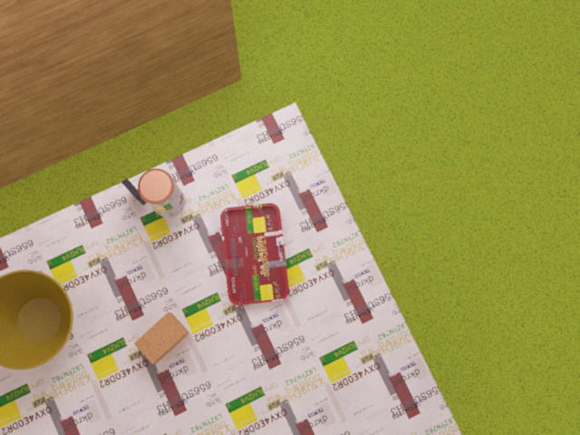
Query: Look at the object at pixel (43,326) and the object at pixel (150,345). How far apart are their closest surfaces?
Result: Approximately 9.3 centimeters.
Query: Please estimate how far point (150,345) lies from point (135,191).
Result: Approximately 23.6 centimeters.
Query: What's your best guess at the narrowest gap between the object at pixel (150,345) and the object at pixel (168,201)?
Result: Approximately 15.3 centimeters.
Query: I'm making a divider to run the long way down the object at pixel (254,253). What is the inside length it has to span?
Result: Approximately 14.7 centimeters.
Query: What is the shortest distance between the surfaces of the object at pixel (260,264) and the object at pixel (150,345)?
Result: Approximately 8.1 centimeters.
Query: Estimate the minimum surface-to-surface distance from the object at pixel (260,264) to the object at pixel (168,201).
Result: Approximately 6.1 centimeters.
